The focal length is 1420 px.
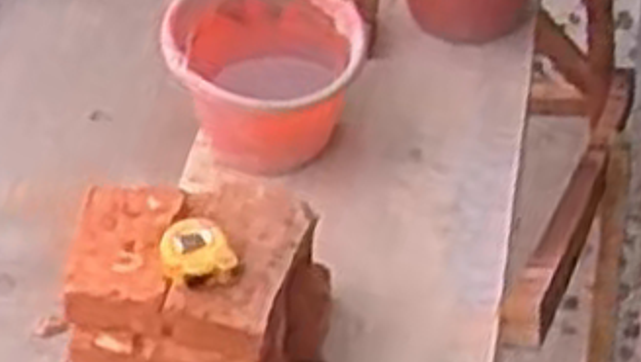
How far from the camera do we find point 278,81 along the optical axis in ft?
5.628

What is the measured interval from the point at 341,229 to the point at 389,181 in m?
0.102

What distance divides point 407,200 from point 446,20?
0.331 metres

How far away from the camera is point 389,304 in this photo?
1564mm

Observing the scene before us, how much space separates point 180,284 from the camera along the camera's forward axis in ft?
4.358

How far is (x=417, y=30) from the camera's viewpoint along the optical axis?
1.943 m

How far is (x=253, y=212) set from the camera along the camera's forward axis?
4.569 feet

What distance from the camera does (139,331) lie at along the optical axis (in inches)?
53.01

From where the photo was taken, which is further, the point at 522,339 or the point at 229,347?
the point at 522,339

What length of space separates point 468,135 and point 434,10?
0.759 ft

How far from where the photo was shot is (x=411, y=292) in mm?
1597

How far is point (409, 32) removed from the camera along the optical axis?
1941 mm

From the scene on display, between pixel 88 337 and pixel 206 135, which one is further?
pixel 206 135

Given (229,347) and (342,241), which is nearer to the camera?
(229,347)

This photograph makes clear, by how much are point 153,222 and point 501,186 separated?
0.493 m

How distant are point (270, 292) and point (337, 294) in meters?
0.214

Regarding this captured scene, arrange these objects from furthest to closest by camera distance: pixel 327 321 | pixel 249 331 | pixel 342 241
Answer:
pixel 342 241 → pixel 327 321 → pixel 249 331

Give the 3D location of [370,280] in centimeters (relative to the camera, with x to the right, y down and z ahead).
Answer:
(5.6, 11.3, 161.3)

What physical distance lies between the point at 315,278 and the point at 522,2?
1.883 feet

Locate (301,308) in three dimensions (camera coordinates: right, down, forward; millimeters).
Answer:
(-20, 135, 1519)

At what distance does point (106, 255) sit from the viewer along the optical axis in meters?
1.355

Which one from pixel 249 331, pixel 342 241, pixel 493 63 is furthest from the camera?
pixel 493 63

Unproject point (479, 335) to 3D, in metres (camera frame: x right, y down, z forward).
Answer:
(0.172, 0.167, 1.549)
